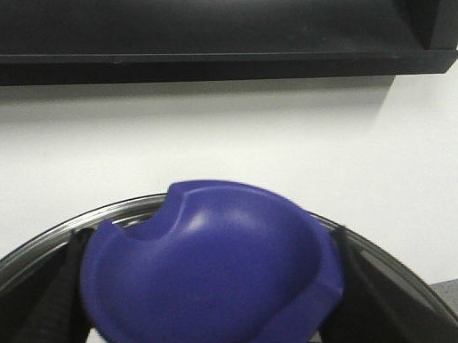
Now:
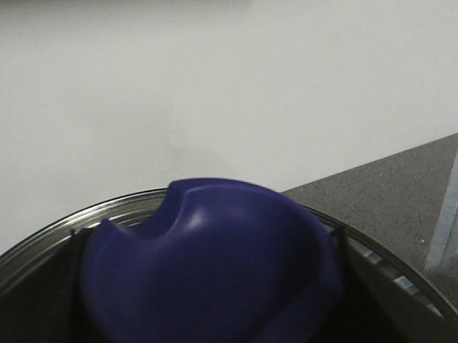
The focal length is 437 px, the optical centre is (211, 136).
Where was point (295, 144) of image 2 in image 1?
[402, 248]
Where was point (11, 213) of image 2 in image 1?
hidden
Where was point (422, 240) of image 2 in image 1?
out of view
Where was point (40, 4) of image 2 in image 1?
[212, 117]
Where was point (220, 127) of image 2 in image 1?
hidden
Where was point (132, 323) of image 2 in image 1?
on the gripper
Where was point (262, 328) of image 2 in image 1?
on the gripper
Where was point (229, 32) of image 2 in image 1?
[353, 144]
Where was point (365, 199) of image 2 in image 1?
out of view
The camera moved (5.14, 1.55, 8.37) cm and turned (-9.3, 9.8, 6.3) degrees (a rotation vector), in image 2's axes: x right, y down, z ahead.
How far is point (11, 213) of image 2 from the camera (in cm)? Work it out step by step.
In image 1: hidden, so can't triangulate
Estimated depth ≈ 38.4 cm
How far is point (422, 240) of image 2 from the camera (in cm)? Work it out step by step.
In image 1: out of view, so can't triangulate
Estimated depth ≈ 47.1 cm
